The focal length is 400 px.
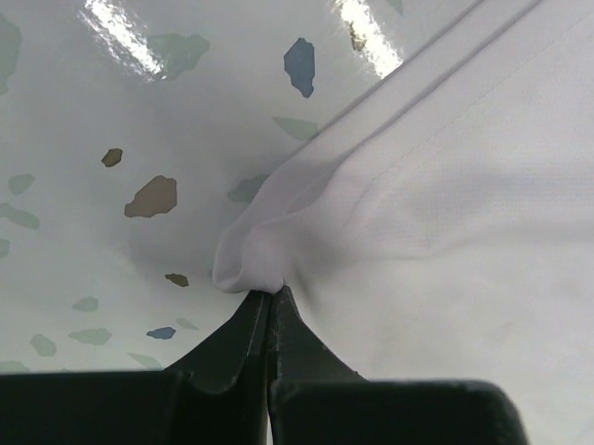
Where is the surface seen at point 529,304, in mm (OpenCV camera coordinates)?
(99, 35, 169)

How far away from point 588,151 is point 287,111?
103 millimetres

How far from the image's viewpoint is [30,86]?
0.365ft

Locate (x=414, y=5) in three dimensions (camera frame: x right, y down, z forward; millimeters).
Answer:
(33, -60, 111)

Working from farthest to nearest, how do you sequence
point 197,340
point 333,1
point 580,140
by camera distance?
1. point 197,340
2. point 580,140
3. point 333,1

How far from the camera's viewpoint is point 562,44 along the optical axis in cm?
11.9

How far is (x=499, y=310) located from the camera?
0.169 metres

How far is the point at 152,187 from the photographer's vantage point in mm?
129

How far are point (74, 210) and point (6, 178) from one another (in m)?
0.021

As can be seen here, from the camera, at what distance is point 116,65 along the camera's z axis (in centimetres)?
11.1

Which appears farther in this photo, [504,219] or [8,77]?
[504,219]

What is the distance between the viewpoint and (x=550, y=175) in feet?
0.451

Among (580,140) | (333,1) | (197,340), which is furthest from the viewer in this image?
(197,340)

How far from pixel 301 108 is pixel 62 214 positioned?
0.280 feet

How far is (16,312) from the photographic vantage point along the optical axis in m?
0.147

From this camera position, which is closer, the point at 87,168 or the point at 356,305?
the point at 87,168

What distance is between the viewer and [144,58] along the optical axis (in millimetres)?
111

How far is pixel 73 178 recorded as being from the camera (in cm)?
12.5

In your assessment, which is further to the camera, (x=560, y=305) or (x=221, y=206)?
(x=560, y=305)

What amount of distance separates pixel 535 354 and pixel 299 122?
155 mm

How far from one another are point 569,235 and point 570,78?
6.0cm

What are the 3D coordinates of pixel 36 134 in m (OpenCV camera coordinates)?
(-0.078, -0.026, 0.118)

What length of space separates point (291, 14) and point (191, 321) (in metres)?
0.114
